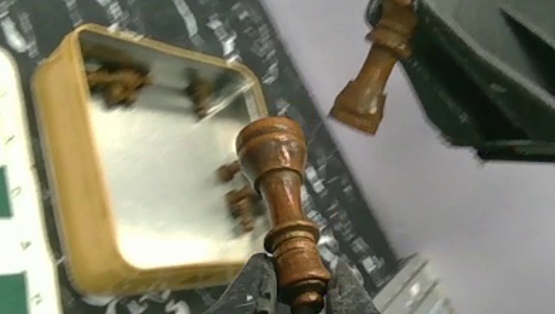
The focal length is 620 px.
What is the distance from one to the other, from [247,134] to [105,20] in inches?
16.73

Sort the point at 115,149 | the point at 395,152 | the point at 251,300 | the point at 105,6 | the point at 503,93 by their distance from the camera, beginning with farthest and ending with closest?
the point at 395,152, the point at 105,6, the point at 115,149, the point at 503,93, the point at 251,300

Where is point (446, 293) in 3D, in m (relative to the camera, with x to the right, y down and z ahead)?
(0.215, 0.173, 0.758)

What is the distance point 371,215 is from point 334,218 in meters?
0.08

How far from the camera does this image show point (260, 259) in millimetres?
139

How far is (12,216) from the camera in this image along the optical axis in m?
0.40

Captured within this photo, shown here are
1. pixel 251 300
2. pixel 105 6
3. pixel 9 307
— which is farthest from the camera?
pixel 105 6

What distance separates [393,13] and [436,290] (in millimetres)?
622

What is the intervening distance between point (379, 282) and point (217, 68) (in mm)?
307

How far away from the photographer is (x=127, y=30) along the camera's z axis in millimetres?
554

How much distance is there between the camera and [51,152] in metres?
0.44

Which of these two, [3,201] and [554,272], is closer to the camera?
[3,201]

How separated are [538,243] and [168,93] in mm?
443

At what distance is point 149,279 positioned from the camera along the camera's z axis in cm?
41.2

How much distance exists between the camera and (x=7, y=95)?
17.24 inches

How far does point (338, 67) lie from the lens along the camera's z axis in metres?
0.75

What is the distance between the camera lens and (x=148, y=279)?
0.41 meters

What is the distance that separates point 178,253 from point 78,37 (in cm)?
17.5

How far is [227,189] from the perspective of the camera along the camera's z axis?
1.820ft

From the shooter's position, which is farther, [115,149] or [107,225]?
[115,149]

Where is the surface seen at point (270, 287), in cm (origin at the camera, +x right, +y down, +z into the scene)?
(-0.1, 2.6, 11.9)

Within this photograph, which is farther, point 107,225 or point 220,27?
point 220,27

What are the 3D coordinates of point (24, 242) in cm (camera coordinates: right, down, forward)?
(-16.2, 5.5, 39.9)
